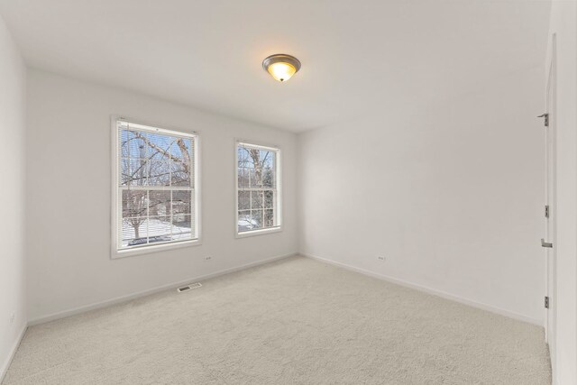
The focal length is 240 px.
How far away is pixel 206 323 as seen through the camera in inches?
98.8

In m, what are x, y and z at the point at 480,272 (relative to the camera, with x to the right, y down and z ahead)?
(2.24, 0.93, 2.83)

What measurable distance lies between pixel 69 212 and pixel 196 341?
2.01 metres

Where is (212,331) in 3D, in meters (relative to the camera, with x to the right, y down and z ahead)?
(-0.74, 1.35, 2.36)

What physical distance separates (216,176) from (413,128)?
303cm

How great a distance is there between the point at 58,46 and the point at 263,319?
10.5 feet

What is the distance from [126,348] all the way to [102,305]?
3.57ft

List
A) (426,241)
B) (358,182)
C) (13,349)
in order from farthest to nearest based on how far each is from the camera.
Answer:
(358,182)
(426,241)
(13,349)

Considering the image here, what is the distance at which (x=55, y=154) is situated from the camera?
2.61 m

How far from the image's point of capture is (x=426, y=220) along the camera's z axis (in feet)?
10.8

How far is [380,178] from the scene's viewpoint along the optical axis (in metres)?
3.82

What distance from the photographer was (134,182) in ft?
10.5

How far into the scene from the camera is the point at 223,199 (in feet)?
13.1

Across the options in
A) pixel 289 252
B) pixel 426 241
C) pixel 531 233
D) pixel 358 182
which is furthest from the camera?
pixel 289 252

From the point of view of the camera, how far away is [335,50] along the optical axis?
2.21m

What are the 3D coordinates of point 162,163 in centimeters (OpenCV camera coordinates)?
(-178, -41, 345)

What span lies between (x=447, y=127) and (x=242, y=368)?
11.3 ft

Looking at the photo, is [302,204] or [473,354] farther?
[302,204]

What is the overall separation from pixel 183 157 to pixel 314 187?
8.01 feet

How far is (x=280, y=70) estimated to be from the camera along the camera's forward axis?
2373mm

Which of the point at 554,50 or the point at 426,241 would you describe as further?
the point at 426,241

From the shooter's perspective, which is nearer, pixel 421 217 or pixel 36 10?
pixel 36 10

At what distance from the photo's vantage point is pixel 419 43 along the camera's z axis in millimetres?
2082
